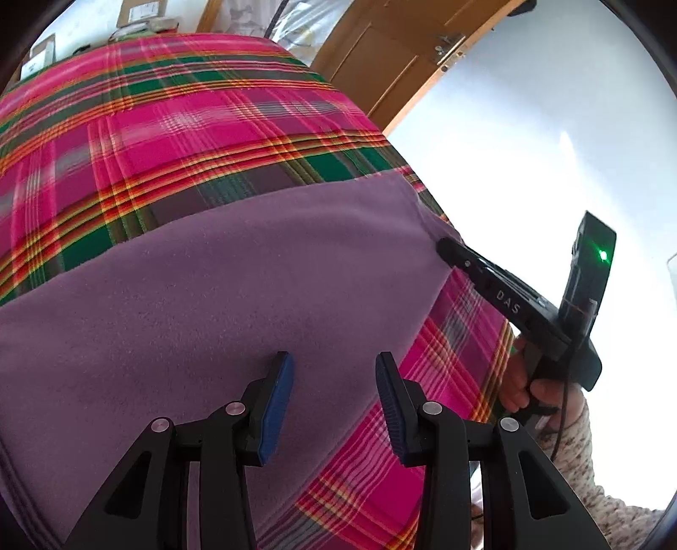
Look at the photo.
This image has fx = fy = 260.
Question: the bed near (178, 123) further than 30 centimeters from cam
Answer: no

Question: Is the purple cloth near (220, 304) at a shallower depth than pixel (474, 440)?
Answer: no

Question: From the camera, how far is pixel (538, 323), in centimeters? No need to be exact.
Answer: 13 centimeters

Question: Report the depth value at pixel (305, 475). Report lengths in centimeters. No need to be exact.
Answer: 11 centimeters

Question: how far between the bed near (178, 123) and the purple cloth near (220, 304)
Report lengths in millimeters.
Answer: 167 millimeters

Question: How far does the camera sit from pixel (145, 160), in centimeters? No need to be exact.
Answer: 13 centimeters

